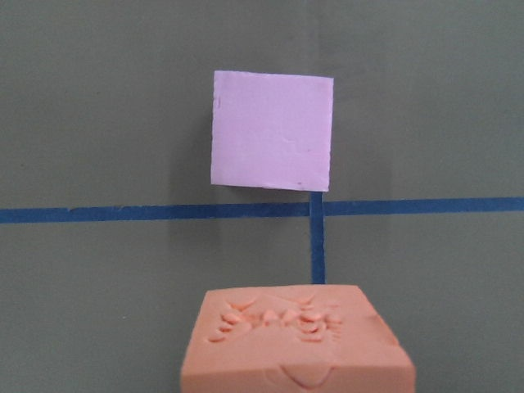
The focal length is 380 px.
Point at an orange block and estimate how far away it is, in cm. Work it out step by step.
Position in the image: (312, 339)
Edge pixels: (191, 338), (396, 338)
Span in the image = 396 − 191 = 205 px
Real span ≈ 6.1 cm
Depth = focal length × real span ÷ span in the image = 380 × 6.1 ÷ 205 = 11.3 cm
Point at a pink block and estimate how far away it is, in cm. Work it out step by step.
Position in the image: (272, 118)
Edge pixels: (213, 128), (330, 133)
Span in the image = √((330 − 213)² + (133 − 128)²) = 117 px
Real span ≈ 6.1 cm
Depth = focal length × real span ÷ span in the image = 380 × 6.1 ÷ 117 = 19.8 cm
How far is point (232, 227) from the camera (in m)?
0.258
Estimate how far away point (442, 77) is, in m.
0.259
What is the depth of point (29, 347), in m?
0.258
